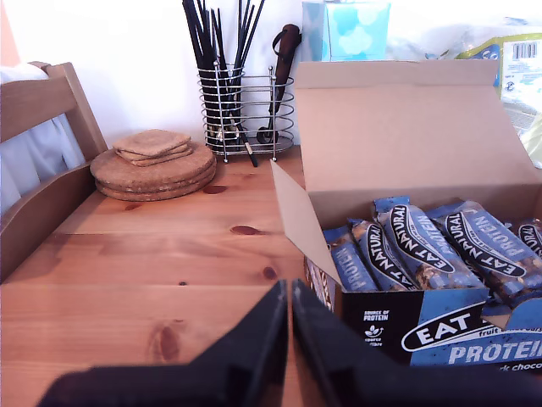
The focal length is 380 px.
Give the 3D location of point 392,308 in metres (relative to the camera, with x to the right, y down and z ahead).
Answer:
(0.069, 0.060, 0.229)

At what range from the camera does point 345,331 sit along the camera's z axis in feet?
0.304

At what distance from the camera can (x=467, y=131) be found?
42.4 cm

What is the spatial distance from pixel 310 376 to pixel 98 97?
0.762m

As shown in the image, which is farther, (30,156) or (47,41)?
(47,41)

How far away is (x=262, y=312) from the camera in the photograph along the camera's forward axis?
4.10 inches

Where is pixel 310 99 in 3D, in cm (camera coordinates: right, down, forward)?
(3.8, -12.2, 43.2)

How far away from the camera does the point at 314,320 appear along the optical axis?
0.099 m

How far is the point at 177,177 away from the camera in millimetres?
584

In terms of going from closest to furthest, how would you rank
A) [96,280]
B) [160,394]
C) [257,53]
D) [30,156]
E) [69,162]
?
[160,394] < [96,280] < [30,156] < [69,162] < [257,53]

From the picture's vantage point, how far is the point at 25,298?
14.78 inches

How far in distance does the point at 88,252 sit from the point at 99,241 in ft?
0.083

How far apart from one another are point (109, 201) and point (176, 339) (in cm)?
32.7

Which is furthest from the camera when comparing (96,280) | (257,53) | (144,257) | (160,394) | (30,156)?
(257,53)

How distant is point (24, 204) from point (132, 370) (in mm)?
497

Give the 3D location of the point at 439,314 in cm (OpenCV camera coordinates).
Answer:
(9.8, 6.4, 23.1)

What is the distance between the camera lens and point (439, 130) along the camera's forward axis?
425mm

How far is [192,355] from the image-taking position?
0.315 m

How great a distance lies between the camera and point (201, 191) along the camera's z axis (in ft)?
2.064

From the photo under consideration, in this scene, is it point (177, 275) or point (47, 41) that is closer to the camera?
point (177, 275)

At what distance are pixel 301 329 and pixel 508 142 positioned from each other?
41.6 cm

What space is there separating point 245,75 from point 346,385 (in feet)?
2.375

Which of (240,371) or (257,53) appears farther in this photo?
(257,53)
